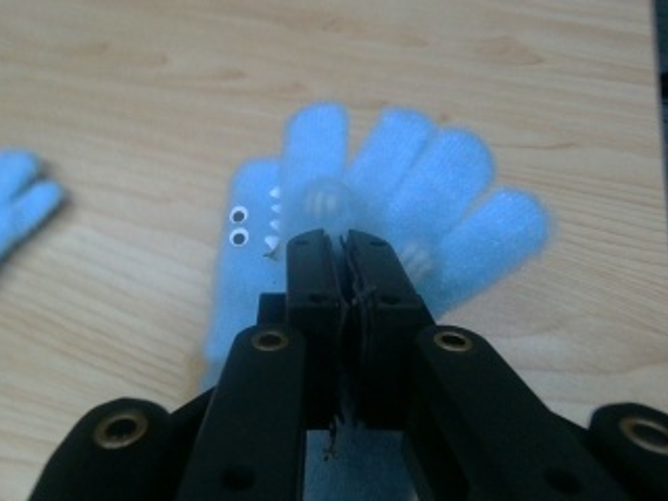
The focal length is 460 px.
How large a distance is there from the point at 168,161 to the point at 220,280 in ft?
0.252

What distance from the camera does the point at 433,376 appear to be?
0.068 meters

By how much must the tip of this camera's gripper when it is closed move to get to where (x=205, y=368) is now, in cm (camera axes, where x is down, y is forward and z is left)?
(4.1, 6.4, 4.9)

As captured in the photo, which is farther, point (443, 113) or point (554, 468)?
point (443, 113)

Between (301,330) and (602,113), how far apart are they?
247 mm

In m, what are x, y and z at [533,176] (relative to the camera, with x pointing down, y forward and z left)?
(-0.036, 0.233, -0.097)

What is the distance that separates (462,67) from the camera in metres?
0.271

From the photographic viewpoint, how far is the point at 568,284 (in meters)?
0.205

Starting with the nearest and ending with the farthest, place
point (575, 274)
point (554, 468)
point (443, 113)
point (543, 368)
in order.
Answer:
point (554, 468)
point (543, 368)
point (575, 274)
point (443, 113)

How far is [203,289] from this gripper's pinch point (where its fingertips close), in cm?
9.8

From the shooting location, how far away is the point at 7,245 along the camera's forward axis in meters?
0.189

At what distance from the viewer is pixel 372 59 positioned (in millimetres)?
271

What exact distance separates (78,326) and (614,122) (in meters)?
0.284

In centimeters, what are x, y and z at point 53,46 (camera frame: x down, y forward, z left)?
(-12.7, 26.6, 17.5)

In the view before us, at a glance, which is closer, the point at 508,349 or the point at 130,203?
the point at 508,349

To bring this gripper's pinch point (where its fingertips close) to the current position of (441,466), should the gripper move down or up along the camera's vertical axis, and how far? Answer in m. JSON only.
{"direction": "down", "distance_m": 0.024}

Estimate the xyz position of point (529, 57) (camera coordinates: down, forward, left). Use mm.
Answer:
(-113, 277, -114)

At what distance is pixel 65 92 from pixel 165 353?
0.569 feet

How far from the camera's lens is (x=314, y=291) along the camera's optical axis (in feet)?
0.281

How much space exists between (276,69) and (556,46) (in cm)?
16.7

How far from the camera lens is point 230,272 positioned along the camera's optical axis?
0.633 feet

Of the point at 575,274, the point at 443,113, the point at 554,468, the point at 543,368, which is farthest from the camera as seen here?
the point at 443,113

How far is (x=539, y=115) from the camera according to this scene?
25.4 cm

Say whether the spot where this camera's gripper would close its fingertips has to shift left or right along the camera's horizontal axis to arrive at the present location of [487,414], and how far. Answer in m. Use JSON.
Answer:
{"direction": "right", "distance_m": 0.021}

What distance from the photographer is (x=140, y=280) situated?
0.193m

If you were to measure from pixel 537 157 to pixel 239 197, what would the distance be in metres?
0.151

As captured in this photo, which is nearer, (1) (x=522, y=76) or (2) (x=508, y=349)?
(2) (x=508, y=349)
